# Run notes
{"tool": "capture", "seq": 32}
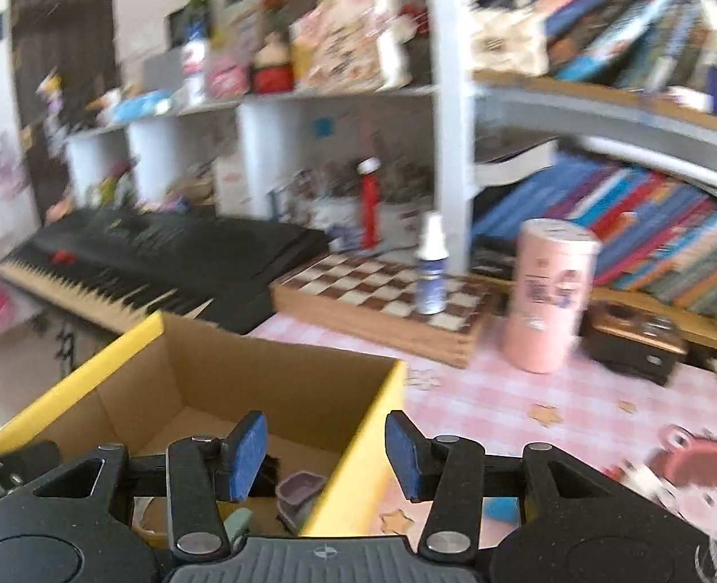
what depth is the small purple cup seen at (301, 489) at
280 mm
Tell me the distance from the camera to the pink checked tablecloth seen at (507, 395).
426 mm
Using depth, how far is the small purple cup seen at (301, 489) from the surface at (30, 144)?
2394 mm
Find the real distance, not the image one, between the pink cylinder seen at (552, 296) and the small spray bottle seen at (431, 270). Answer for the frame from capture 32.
136 mm
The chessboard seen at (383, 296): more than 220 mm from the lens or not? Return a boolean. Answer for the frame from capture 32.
true
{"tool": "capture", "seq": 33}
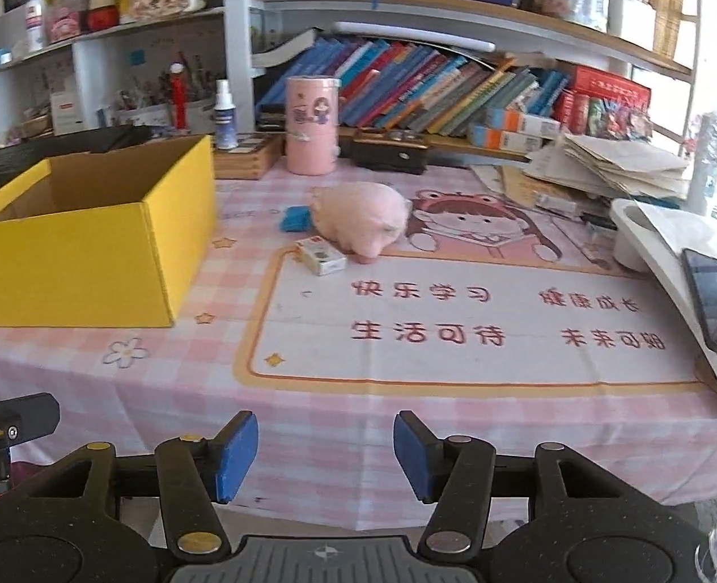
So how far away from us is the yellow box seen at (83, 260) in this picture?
290 mm
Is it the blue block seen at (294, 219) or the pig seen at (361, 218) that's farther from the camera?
the blue block
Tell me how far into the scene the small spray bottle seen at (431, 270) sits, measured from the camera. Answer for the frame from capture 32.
466 mm
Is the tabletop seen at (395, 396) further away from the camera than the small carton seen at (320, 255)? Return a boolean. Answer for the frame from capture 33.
false
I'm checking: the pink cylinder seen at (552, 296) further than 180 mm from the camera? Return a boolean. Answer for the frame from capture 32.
true
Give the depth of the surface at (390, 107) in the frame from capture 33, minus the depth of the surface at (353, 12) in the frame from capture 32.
309 mm
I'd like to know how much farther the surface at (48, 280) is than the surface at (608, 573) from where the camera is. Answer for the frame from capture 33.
253 mm
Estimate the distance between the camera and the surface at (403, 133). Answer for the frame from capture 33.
703 mm
